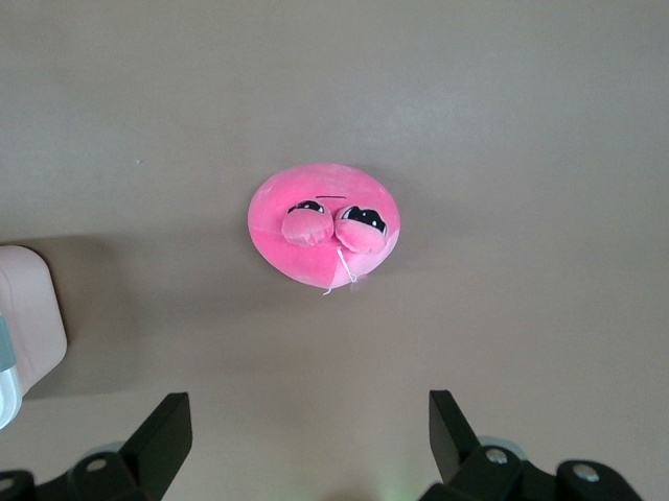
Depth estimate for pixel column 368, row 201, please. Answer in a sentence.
It's about 0.463 m away.

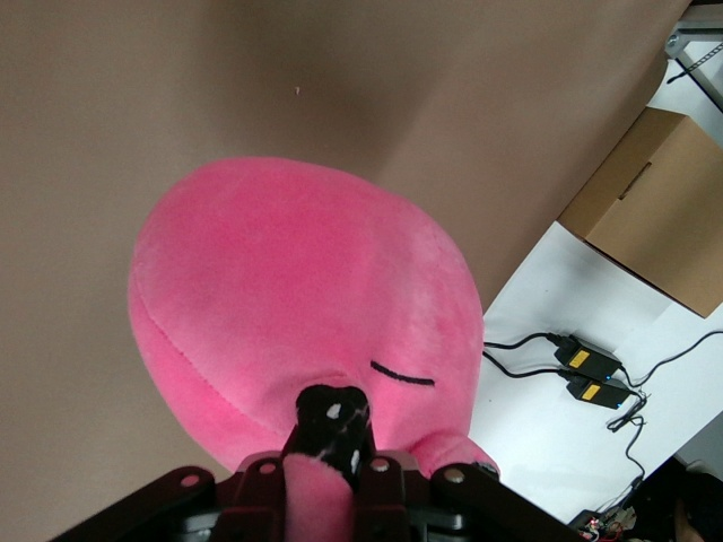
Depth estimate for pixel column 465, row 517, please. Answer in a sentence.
It's about 0.098 m away.

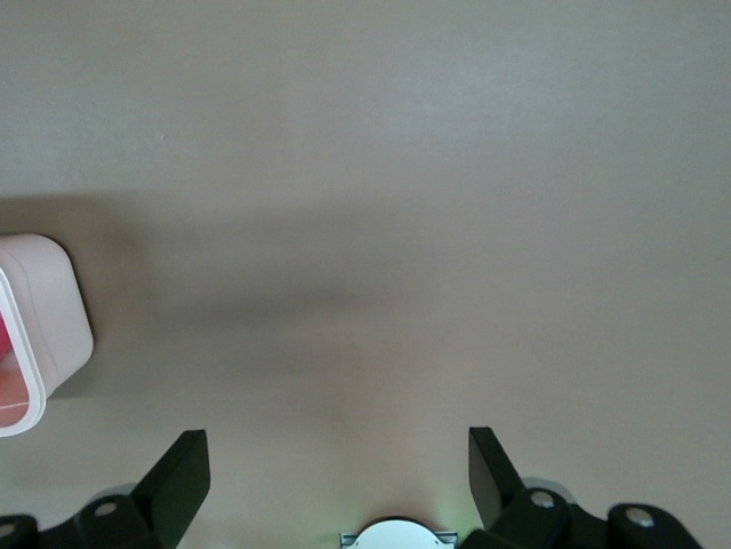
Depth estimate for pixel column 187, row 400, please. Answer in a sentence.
It's about 0.648 m away.

